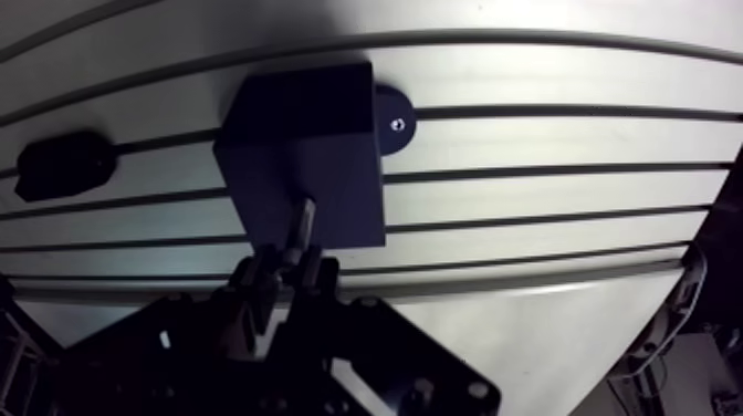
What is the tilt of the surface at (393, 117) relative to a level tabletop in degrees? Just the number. 25
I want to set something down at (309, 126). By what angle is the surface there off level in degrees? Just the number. 88
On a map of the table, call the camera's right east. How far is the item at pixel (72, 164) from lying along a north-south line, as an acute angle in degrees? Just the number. 86
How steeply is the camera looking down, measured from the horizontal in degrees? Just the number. 46
